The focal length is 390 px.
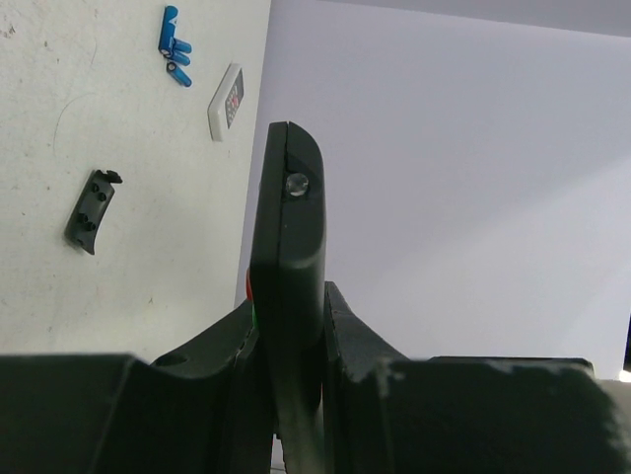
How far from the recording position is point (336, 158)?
84.5 centimetres

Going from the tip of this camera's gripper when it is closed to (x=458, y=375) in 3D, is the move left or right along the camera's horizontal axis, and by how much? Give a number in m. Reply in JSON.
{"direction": "right", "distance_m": 0.018}

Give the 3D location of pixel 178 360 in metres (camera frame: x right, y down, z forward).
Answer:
(-0.025, 0.022, 0.072)

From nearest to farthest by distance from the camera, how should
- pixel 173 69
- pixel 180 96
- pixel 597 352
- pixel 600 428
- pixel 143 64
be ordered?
pixel 600 428 → pixel 143 64 → pixel 173 69 → pixel 180 96 → pixel 597 352

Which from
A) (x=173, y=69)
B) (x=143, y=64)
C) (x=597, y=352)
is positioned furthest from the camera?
(x=597, y=352)

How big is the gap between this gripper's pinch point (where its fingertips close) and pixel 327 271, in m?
0.69

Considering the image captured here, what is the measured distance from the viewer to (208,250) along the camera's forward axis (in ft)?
1.90

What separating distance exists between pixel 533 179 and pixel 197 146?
0.72 m

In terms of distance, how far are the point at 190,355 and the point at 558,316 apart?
3.107ft

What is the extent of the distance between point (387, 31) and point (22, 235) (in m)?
0.86

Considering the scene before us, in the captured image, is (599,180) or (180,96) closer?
(180,96)

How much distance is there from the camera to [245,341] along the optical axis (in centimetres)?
8.7

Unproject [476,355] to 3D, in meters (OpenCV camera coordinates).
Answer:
(0.351, 0.244, 0.829)

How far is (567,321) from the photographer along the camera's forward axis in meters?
0.83

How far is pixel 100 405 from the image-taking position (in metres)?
0.03

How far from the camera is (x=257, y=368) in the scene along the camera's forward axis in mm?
84

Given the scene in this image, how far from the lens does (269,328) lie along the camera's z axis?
0.08 meters

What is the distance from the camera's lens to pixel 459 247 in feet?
2.75

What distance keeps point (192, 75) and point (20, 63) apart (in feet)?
0.83

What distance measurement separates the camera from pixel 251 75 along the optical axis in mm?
730

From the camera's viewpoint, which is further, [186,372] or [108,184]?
[108,184]

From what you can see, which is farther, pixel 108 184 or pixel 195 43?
pixel 195 43

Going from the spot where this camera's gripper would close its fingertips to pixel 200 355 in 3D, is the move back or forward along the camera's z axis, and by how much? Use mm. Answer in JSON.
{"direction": "back", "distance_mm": 74}

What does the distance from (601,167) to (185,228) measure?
2.886 ft

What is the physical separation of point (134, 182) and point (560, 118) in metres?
0.89

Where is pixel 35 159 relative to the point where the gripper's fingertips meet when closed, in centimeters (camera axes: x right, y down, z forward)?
(-15.1, -6.3, 6.6)

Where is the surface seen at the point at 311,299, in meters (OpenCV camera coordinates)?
(0.000, 0.012, 0.077)
